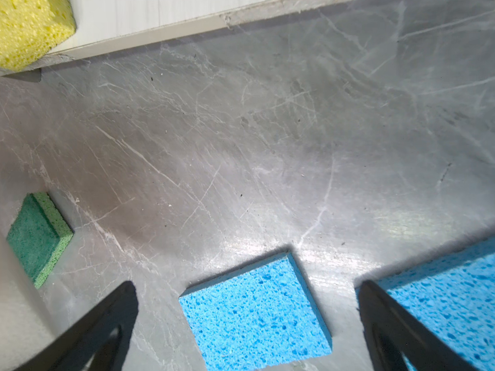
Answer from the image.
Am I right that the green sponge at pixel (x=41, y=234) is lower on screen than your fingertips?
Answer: No.
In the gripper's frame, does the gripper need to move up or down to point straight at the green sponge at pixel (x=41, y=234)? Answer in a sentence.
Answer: For pointing at the green sponge at pixel (x=41, y=234), the required vertical shift in the gripper's frame is down.
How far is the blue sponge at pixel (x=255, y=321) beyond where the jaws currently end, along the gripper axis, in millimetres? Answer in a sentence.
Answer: The forward distance from the fingertips along the approach axis to the blue sponge at pixel (x=255, y=321) is 57 millimetres.
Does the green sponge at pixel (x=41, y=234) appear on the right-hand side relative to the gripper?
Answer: No
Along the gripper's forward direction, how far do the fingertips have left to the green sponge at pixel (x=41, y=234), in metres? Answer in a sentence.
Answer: Along where the gripper points, the separation between its tips and the green sponge at pixel (x=41, y=234) is 0.148 metres.
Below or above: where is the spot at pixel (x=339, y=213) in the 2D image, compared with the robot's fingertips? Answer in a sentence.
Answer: In the 2D image, the spot at pixel (x=339, y=213) is above the robot's fingertips.
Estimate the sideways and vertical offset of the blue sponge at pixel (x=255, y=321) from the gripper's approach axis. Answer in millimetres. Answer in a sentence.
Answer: To line the gripper up with the blue sponge at pixel (x=255, y=321) in its own frame, it should move 6 millimetres to the right and 114 millimetres down.
